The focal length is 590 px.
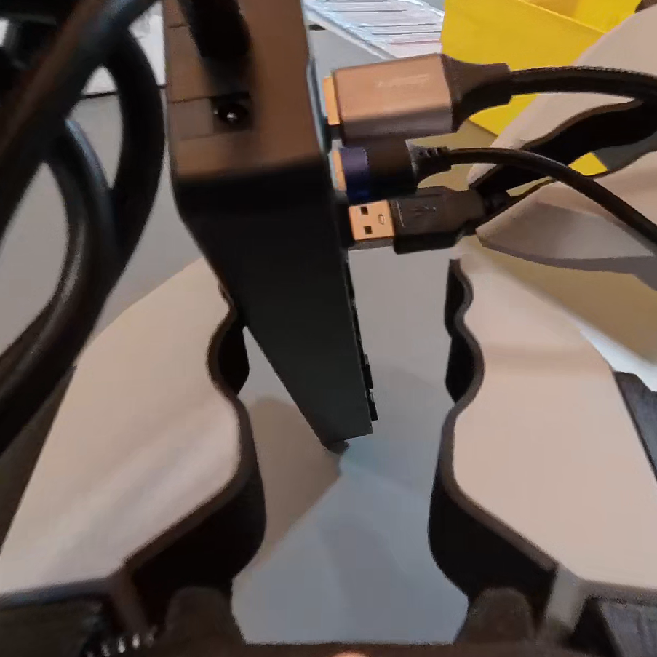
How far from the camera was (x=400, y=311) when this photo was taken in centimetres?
29.5

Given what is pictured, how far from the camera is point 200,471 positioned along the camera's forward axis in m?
0.08

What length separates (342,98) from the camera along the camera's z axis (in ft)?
0.35

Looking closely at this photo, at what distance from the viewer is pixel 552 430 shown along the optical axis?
80mm

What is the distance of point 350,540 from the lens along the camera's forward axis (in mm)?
204

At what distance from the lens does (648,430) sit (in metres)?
0.08

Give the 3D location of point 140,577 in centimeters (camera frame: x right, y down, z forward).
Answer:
(-2.0, 2.7, 6.6)

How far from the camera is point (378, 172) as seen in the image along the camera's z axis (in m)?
0.11

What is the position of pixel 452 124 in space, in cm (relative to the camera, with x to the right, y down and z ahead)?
(2.4, -3.9, 10.9)

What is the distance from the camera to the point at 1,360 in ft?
0.24

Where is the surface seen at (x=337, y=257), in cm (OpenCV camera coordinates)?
(0.2, -1.1, 9.0)

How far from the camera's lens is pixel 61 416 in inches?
3.38
